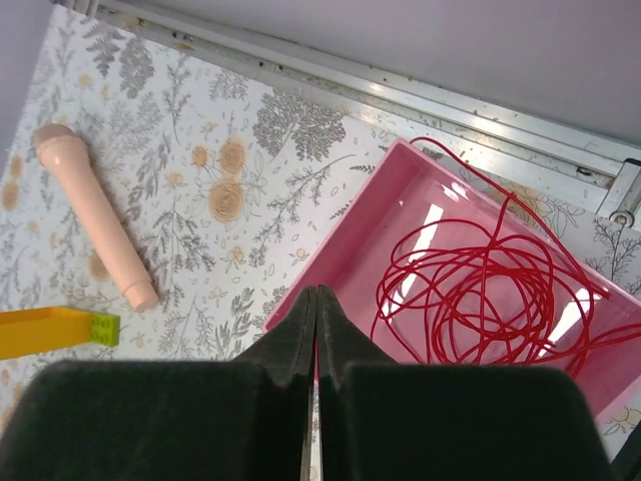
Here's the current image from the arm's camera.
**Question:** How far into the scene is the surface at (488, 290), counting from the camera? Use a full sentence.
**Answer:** In this image, the depth of the surface at (488, 290) is roughly 27 cm.

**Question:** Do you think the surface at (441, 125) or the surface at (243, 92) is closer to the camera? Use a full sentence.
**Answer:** Between the surface at (441, 125) and the surface at (243, 92), the lens is nearest to the surface at (441, 125).

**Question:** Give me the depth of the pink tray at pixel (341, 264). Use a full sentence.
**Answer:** Looking through the camera, the pink tray at pixel (341, 264) is about 29 cm away.

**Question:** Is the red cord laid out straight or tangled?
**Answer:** Loosely coiled and tangled

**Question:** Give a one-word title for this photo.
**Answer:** Workspace

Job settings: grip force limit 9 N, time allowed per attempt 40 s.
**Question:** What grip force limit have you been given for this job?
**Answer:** 9 N

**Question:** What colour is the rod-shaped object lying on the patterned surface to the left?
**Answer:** It is a pale peach colour.

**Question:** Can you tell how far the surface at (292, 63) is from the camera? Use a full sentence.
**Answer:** The distance from the camera to the surface at (292, 63) is 36 cm.

